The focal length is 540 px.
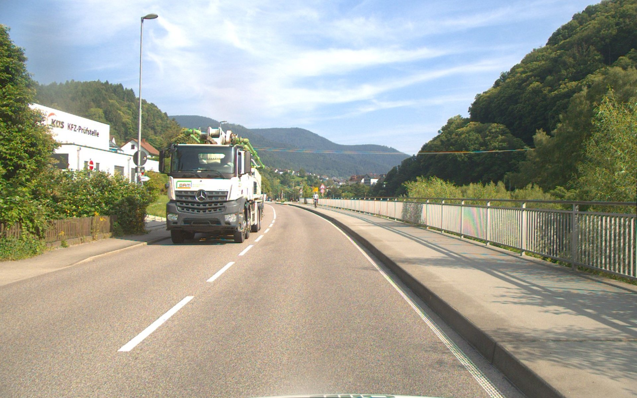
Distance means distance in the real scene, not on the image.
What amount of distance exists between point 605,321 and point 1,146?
1791cm

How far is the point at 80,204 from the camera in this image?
64.9 feet

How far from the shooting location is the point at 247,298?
8.14m

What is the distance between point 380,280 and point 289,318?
327 centimetres

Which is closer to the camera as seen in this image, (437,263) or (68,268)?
(437,263)

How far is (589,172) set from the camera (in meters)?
9.85

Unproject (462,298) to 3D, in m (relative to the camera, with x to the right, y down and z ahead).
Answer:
(1.85, 1.30, 7.13)

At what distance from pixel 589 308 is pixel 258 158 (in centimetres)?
1916

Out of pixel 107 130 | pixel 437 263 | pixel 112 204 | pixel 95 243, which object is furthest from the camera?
pixel 107 130

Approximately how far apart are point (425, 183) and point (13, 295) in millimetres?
17487

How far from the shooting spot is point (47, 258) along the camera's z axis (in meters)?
12.6

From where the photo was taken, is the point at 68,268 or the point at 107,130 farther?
the point at 107,130

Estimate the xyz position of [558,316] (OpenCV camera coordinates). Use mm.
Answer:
(2644, 1293, 6021)

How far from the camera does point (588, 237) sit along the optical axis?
9.37 m

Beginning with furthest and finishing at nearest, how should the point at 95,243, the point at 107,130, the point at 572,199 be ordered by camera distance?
the point at 107,130 → the point at 95,243 → the point at 572,199

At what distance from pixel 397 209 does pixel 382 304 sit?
21.0m

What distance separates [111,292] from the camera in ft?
28.4

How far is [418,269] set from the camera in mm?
9964

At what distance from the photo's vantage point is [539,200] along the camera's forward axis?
11140mm

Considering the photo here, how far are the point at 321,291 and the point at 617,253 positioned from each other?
4772 millimetres

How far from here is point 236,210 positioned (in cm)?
1753

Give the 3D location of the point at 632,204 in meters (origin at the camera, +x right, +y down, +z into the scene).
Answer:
(4.60, 0.12, 7.98)

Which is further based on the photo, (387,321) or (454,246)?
(454,246)
